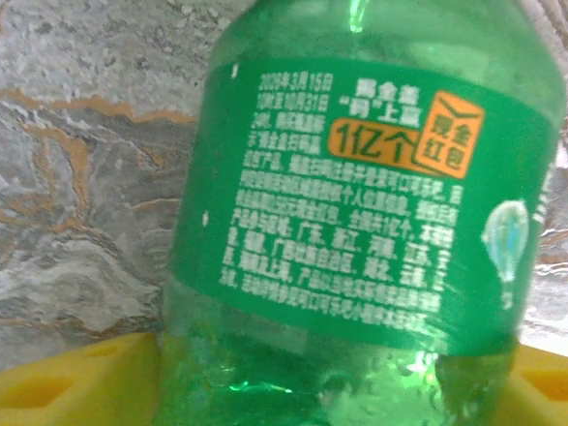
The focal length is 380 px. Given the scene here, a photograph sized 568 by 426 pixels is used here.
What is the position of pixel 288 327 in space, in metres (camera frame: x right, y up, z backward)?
(0.001, -0.018, -0.061)

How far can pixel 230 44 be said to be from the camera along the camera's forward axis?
0.072m

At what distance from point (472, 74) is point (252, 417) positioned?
67 mm

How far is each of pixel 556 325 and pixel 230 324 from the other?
0.377 ft

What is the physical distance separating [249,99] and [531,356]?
7.2cm

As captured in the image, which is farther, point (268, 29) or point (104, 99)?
point (104, 99)

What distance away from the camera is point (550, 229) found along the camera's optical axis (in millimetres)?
119

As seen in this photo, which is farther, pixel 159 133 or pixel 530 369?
pixel 159 133

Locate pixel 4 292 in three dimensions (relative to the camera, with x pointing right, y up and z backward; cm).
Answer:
(-6.4, -1.8, -8.8)

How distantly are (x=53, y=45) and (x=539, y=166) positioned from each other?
105 millimetres

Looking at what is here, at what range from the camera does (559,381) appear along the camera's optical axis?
0.068 meters

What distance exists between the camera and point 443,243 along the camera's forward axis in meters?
0.059

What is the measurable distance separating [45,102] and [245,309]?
6.9cm

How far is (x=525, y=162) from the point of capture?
0.063 meters

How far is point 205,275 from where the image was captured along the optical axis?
68mm

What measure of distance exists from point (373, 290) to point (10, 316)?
0.274ft

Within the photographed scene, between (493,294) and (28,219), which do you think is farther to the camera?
(28,219)

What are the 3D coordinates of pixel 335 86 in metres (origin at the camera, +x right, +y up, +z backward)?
(0.008, 0.020, -0.060)

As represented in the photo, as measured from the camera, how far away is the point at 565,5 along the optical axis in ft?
0.384

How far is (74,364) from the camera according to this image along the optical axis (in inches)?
2.93

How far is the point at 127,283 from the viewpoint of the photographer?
0.307 feet
